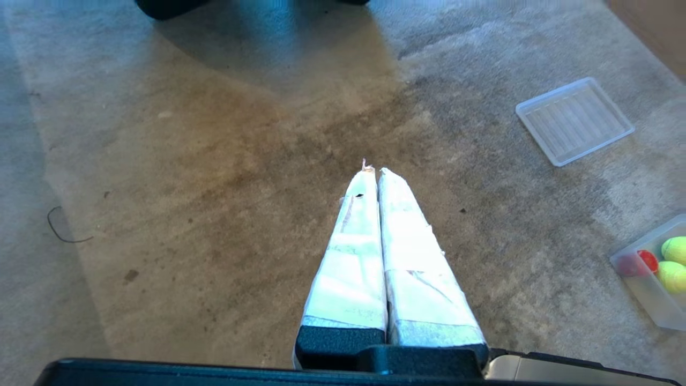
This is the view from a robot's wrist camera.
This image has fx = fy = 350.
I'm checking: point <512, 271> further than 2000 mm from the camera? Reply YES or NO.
NO
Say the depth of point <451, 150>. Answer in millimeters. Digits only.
806
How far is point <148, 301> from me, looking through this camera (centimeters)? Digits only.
62.3
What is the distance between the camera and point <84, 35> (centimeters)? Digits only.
80.4
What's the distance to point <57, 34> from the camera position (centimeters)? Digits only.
79.7
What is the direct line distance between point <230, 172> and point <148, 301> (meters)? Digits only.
0.285
